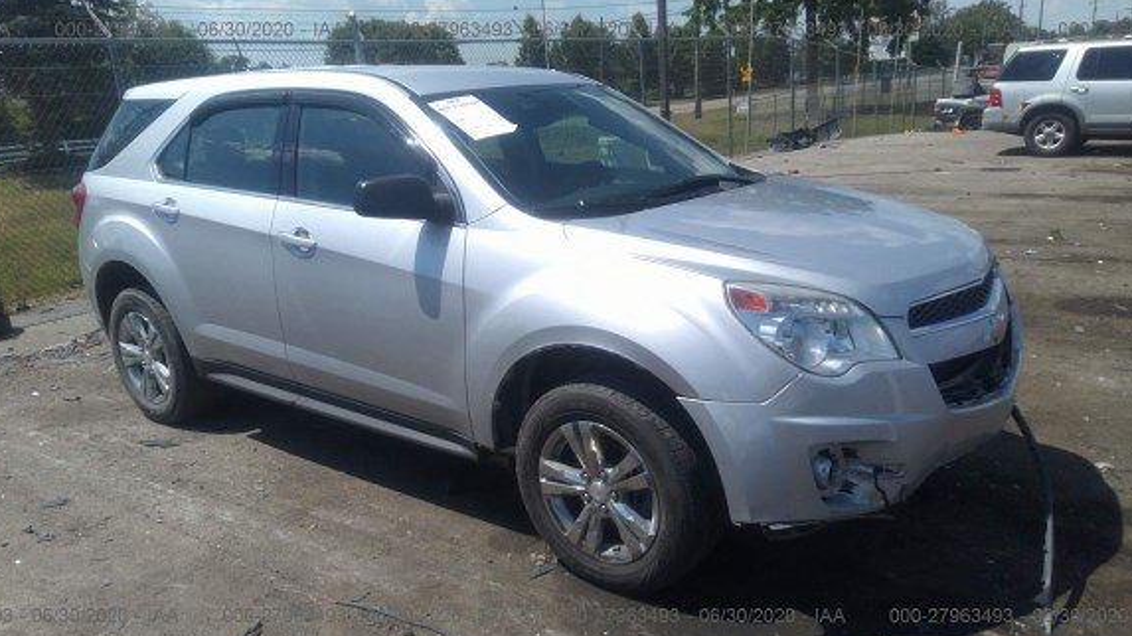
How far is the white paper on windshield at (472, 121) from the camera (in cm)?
424.6
